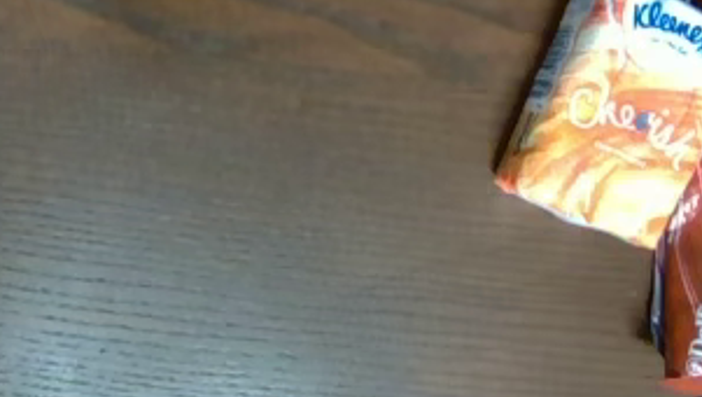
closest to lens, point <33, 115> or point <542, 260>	point <33, 115>
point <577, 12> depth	235 mm
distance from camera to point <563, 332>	274 mm
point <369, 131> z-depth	249 mm
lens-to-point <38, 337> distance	239 mm
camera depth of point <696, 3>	255 mm
